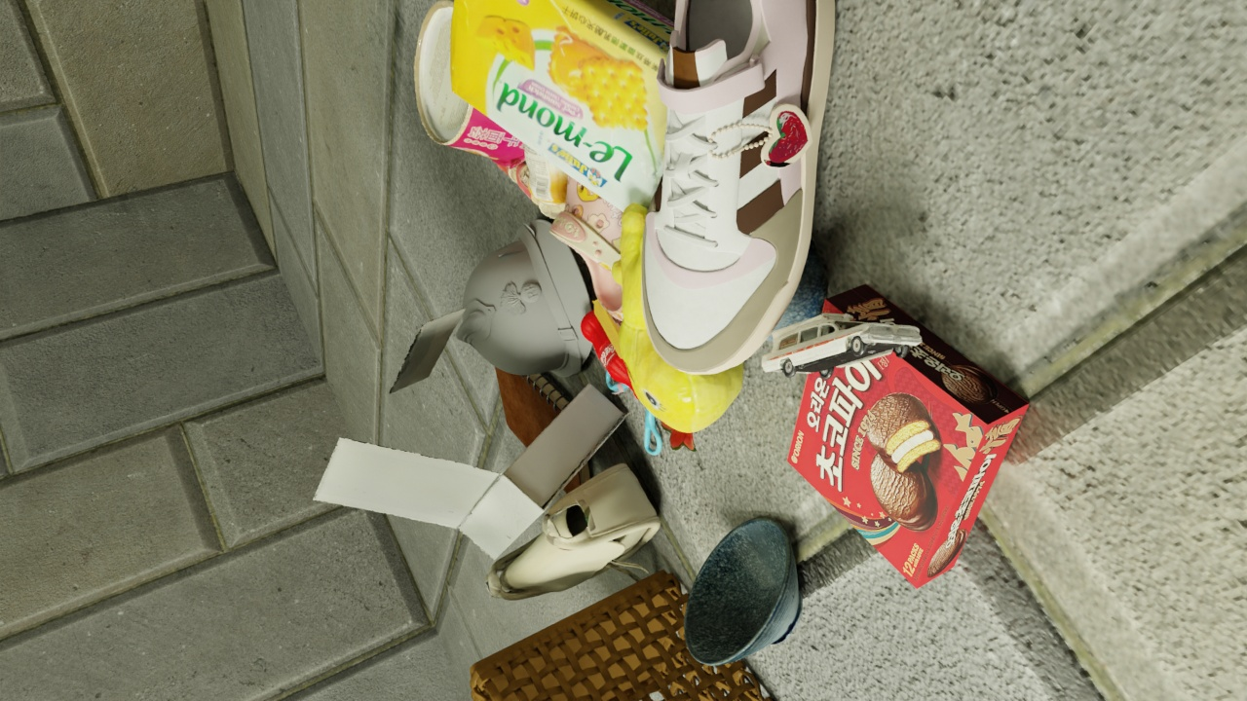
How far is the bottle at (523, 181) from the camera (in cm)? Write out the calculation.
Edges: (499, 161), (552, 219)
True size ≈ 8.3 cm
Apparent size = √((552 − 499)² + (219 − 161)²) = 79 px
Focal length ≈ 890 px
Distance = focal length × true size / apparent size = 890 × 8.3 / 79 = 93.5 cm
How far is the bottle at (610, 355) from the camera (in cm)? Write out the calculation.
Edges: (585, 315), (630, 390)
True size ≈ 8.8 cm
Apparent size = √((630 − 585)² + (390 − 315)²) = 87 px
Distance = focal length × true size / apparent size = 890 × 8.8 / 87 = 90.0 cm
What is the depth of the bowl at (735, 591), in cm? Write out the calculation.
Edges: (743, 522), (743, 658)
True size ≈ 11.8 cm
Apparent size = 658 − 522 = 136 px
Distance = focal length × true size / apparent size = 890 × 11.8 / 136 = 77.2 cm
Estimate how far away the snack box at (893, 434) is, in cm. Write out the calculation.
Edges: (861, 285), (922, 585)
True size ≈ 20.2 cm
Apparent size = √((922 − 861)² + (585 − 285)²) = 306 px
Distance = focal length × true size / apparent size = 890 × 20.2 / 306 = 58.8 cm
